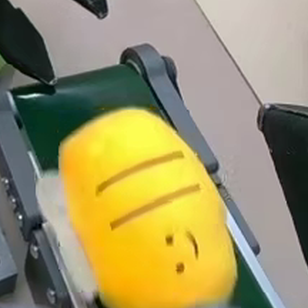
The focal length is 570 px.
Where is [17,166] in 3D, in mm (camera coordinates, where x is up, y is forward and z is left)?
(-6, 279, 68)

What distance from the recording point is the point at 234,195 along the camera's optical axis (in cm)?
38.8

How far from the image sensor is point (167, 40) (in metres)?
0.44

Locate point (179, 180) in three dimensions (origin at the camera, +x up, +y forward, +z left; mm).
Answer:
(-11, 260, -10)

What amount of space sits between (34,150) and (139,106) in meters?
0.07

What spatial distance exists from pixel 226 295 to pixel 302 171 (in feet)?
0.57

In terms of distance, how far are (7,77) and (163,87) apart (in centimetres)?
11.5

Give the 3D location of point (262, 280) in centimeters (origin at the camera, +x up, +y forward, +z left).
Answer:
(-5.8, 28.6, -4.9)

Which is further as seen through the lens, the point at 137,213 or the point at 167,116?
the point at 167,116

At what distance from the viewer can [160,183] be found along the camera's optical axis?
0.26m

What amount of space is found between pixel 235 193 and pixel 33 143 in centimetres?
15.3

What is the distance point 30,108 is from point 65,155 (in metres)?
0.04

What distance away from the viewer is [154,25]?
1.464 ft

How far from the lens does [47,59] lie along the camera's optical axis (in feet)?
1.03

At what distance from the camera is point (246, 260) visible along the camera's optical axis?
0.947 feet

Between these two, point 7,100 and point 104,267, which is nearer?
point 104,267

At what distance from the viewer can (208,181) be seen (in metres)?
0.28

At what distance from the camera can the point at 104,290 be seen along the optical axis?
258 millimetres

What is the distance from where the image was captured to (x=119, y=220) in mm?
253

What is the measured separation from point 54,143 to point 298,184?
0.21 meters
